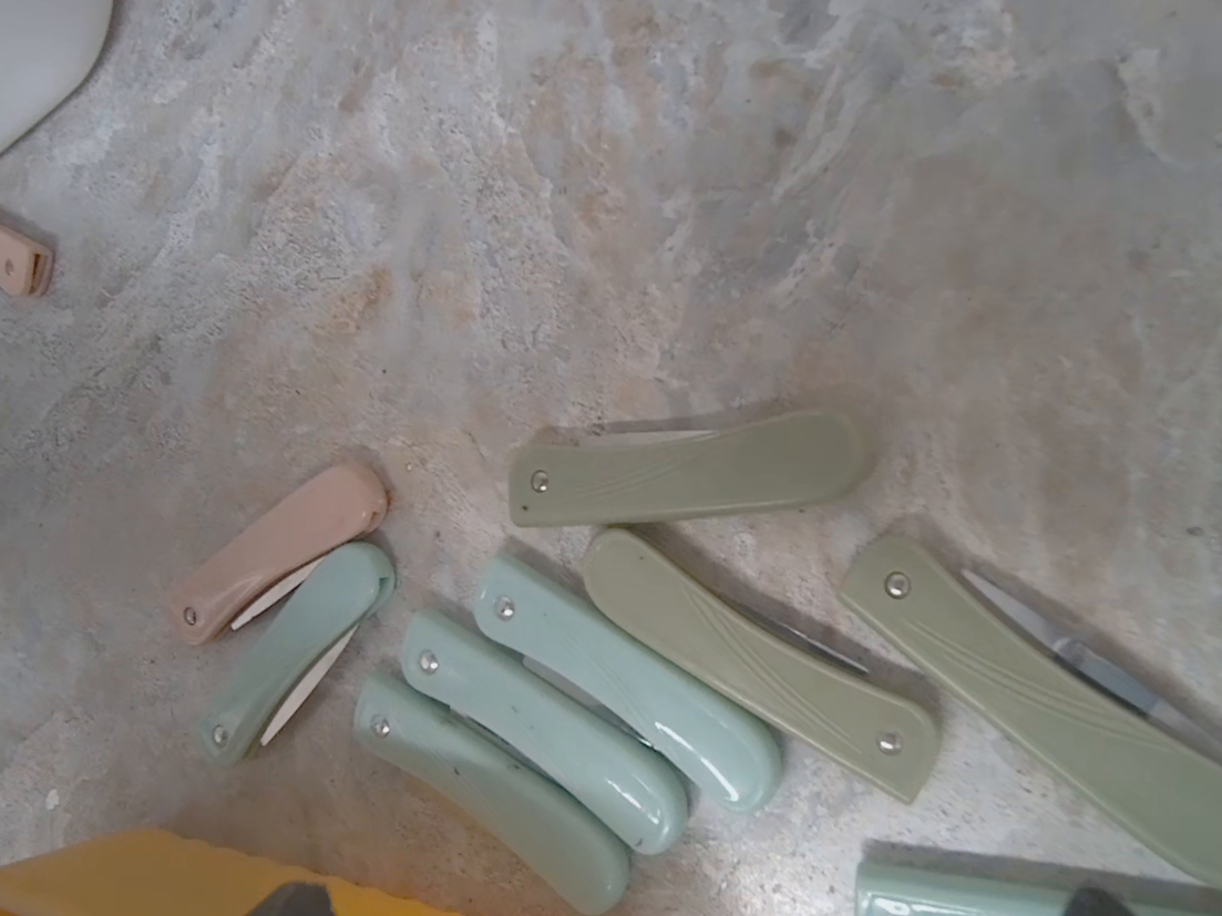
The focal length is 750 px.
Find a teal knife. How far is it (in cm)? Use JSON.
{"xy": [537, 616], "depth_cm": 20.9}
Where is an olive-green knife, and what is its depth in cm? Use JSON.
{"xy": [1166, 792], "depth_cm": 15.4}
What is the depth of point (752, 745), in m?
0.187
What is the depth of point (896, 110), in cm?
18.4
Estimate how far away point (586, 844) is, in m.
0.204
